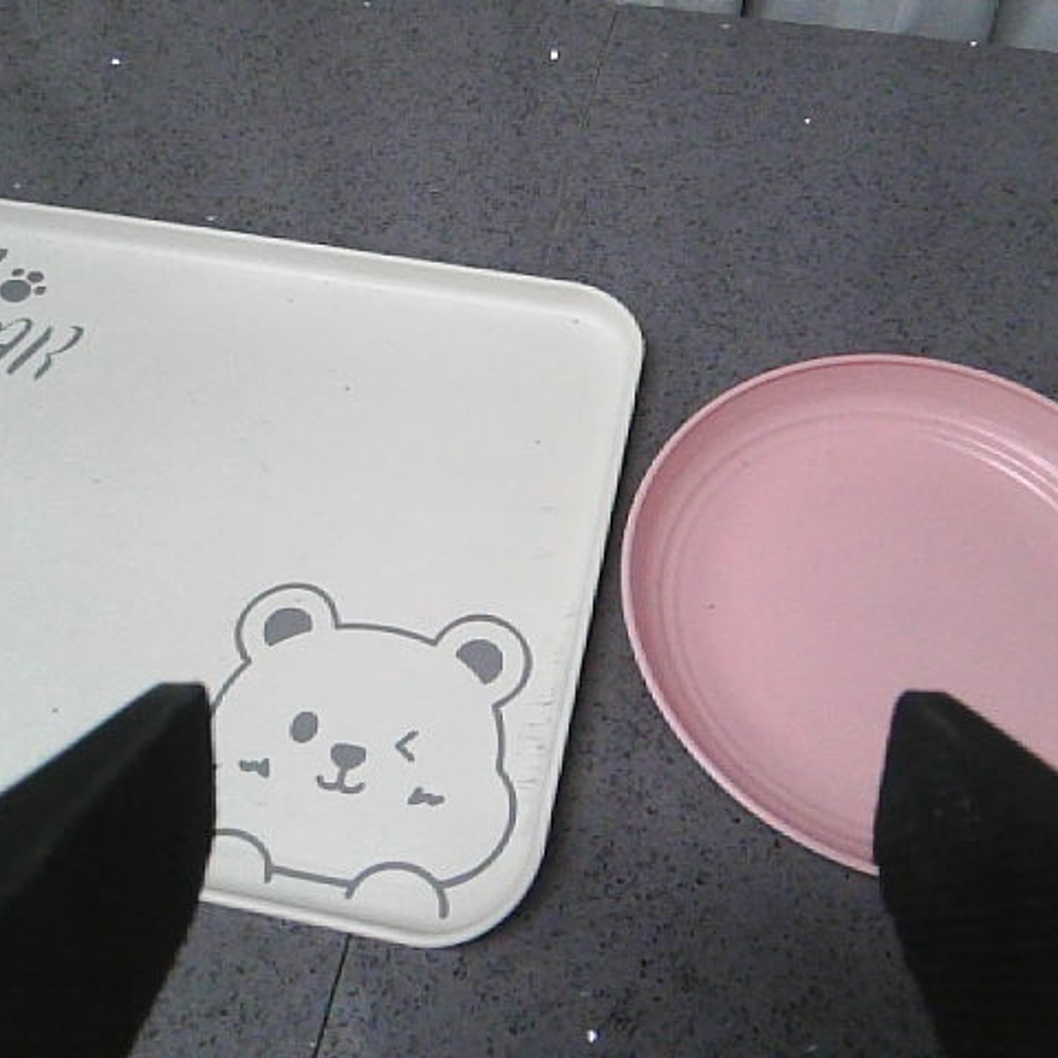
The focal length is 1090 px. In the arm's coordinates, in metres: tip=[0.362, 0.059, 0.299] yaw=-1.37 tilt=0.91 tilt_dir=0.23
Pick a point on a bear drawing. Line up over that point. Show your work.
Bear drawing: at (360, 732)
Spot straight below the gripper: (567, 1008)
Offset right in the image ~ -0.069 m
Offset up in the image ~ 0.083 m
Image right, in the arm's axes = (cos(yaw), sin(yaw)) = (cos(-1.37), sin(-1.37)) = (0.199, -0.980)
Image up, in the arm's axes = (-sin(yaw), cos(yaw)) = (0.980, 0.199)
Move = offset right * image right + offset up * image up = -0.069 * (0.199, -0.980) + 0.083 * (0.980, 0.199) = (0.068, 0.084) m
Goal = tip + move = (0.362, 0.059) + (0.068, 0.084) = (0.430, 0.143) m
Length of the move = sqrt(0.068**2 + 0.084**2) = 0.108 m
Lined up to begin with (within 0.02 m)? 0.108 >= 0.02, so no
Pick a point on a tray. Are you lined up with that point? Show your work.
Tray: at (300, 479)
Spot straight below the gripper: (567, 1008)
Offset right in the image ~ -0.103 m
Offset up in the image ~ 0.184 m
Image right, in the arm's axes = (cos(yaw), sin(yaw)) = (cos(-1.37), sin(-1.37)) = (0.199, -0.980)
Image up, in the arm's axes = (-sin(yaw), cos(yaw)) = (0.980, 0.199)
Move = offset right * image right + offset up * image up = -0.103 * (0.199, -0.980) + 0.184 * (0.980, 0.199) = (0.160, 0.138) m
Goal = tip + move = (0.362, 0.059) + (0.160, 0.138) = (0.522, 0.197) m
Length of the move = sqrt(0.160**2 + 0.138**2) = 0.211 m
Lined up (within 0.02 m)? 0.211 >= 0.02, so no
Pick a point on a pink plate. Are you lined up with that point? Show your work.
Pink plate: at (862, 530)
Spot straight below the gripper: (567, 1008)
Offset right in the image ~ 0.110 m
Offset up in the image ~ 0.163 m
Image right, in the arm's axes = (cos(yaw), sin(yaw)) = (cos(-1.37), sin(-1.37)) = (0.199, -0.980)
Image up, in the arm's axes = (-sin(yaw), cos(yaw)) = (0.980, 0.199)
Move = offset right * image right + offset up * image up = 0.110 * (0.199, -0.980) + 0.163 * (0.980, 0.199) = (0.182, -0.075) m
Goal = tip + move = (0.362, 0.059) + (0.182, -0.075) = (0.544, -0.016) m
Length of the move = sqrt(0.182**2 + (-0.075)**2) = 0.197 m
Lined up (within 0.02 m)? 0.197 >= 0.02, so no
